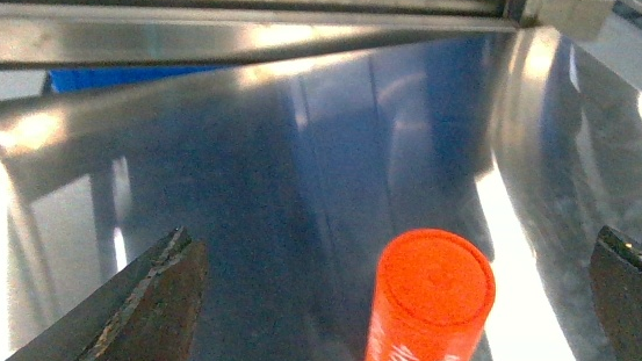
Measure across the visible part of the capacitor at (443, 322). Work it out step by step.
Physical size ≈ 4.7 cm
Endpoints: (370, 313), (483, 328)
Size in the image = √((483 − 370)² + (328 − 313)²) = 114 px
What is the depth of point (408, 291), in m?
0.184
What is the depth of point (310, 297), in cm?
27.4
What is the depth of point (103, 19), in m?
0.421
